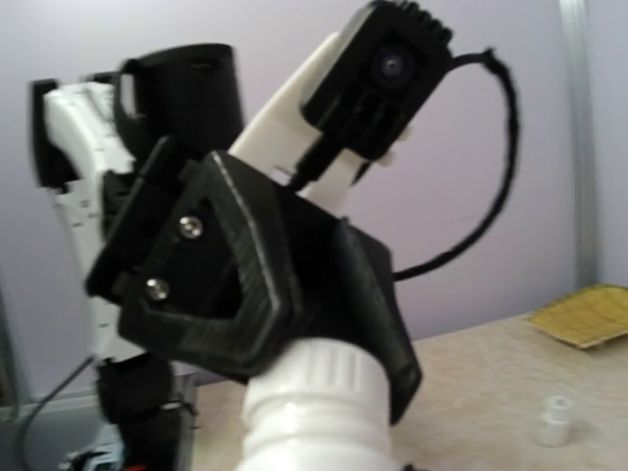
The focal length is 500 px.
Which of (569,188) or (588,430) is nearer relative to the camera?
(588,430)

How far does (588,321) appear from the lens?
2.391 feet

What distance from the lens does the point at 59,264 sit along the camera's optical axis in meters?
0.719

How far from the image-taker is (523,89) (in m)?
0.804

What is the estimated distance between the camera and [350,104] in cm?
16.6

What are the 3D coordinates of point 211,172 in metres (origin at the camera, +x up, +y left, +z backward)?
(0.019, 0.028, -0.144)

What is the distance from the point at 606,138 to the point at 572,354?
15.27 inches

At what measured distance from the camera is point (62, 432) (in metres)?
0.642

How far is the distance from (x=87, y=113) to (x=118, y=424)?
349mm

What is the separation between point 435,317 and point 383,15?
76.0 centimetres

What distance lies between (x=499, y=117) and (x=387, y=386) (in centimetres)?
80.1

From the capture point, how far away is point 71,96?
40.6 cm

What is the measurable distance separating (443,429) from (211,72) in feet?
1.609

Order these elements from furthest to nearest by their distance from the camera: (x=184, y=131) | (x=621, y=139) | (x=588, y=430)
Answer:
(x=621, y=139) → (x=588, y=430) → (x=184, y=131)

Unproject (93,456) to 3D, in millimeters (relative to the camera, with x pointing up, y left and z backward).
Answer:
(-284, 277, -583)

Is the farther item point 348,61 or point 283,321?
point 348,61

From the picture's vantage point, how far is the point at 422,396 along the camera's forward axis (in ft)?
2.070

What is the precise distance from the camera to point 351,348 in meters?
0.099

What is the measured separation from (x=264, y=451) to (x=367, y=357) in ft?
0.094

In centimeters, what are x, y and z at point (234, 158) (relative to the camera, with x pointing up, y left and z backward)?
(2.4, 2.3, -15.1)

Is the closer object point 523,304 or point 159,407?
point 159,407

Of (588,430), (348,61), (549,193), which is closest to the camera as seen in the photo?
(348,61)

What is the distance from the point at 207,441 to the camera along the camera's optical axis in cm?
59.9
